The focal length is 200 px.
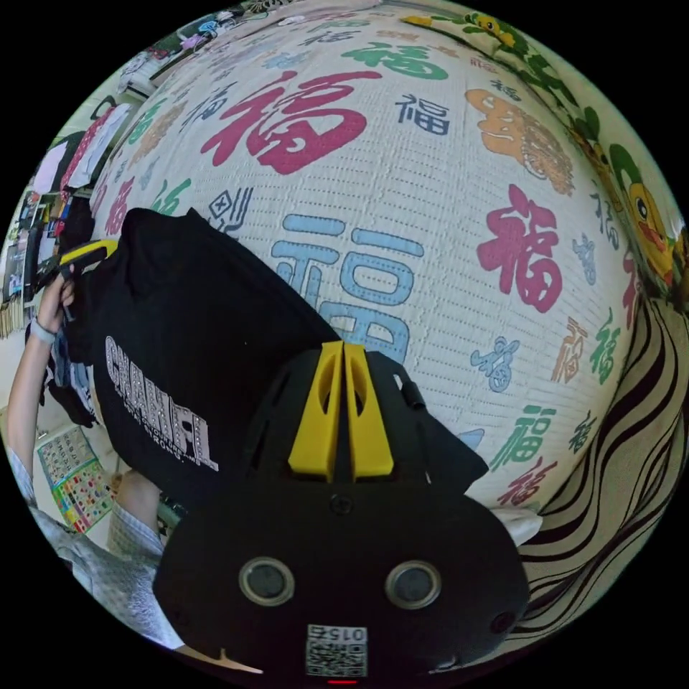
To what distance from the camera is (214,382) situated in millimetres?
199

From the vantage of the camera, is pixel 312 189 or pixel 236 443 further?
pixel 236 443

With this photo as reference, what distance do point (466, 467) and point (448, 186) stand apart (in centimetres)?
30.1

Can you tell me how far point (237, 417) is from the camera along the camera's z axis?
8.14 inches

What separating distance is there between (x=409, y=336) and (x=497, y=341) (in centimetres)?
9.2

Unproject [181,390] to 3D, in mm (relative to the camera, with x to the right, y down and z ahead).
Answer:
(-214, 53, 209)

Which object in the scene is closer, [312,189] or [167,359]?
[312,189]

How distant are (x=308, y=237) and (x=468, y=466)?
0.302 m

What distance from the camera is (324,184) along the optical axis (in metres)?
0.146

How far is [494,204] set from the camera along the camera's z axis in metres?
0.133

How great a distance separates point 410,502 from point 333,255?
171mm

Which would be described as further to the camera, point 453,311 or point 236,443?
point 236,443

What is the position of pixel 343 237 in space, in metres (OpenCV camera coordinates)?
(-0.002, -0.096, 0.157)

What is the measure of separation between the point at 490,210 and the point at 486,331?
4.66 inches

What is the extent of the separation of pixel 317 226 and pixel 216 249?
0.349 ft

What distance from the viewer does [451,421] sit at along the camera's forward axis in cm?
18.6

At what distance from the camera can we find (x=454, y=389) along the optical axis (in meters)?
0.178

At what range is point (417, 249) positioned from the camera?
0.153 metres

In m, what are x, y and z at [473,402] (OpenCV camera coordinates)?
(0.130, 0.053, 0.179)

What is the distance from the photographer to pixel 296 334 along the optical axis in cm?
17.8

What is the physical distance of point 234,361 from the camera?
0.190 meters
